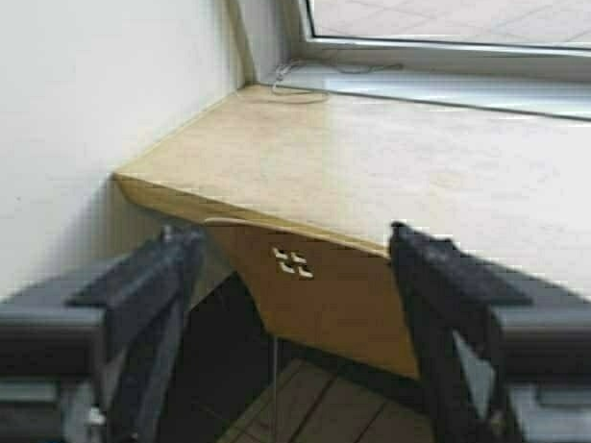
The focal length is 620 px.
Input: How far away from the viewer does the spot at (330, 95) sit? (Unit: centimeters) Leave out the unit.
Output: 148.8
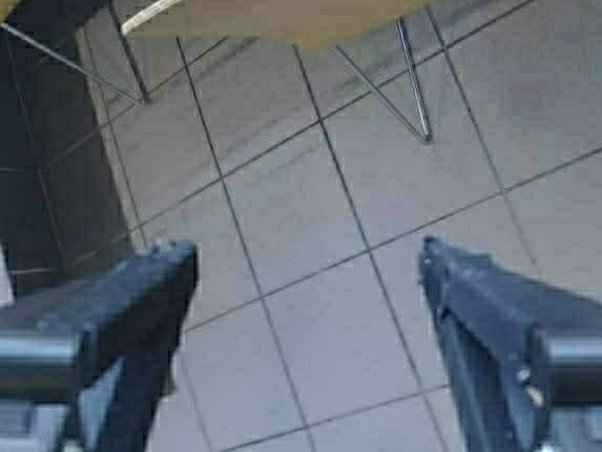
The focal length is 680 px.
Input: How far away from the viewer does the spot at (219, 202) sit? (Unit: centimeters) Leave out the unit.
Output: 144.0
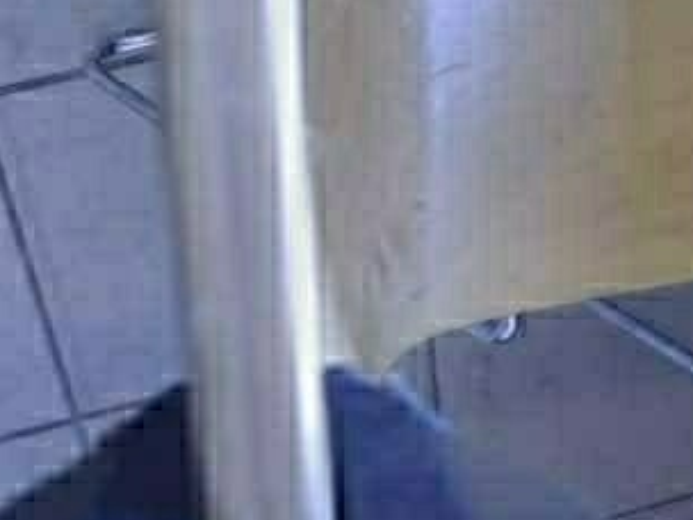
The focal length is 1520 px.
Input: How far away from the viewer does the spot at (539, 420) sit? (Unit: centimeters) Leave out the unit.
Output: 113.0
